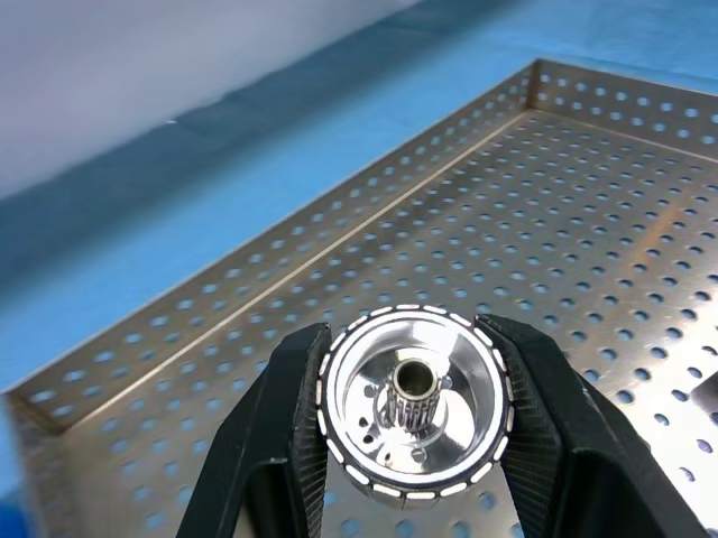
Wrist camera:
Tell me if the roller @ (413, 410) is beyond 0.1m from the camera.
no

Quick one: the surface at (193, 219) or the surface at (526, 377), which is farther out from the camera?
The surface at (193, 219) is further.

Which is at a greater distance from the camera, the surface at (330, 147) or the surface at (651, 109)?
The surface at (330, 147) is deeper.

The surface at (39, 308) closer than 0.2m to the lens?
no

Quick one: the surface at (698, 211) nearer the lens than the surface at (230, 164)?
yes

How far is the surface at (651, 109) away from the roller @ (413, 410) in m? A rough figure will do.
I'd say 0.32m.

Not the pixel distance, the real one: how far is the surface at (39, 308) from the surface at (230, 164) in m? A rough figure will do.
About 0.18m.

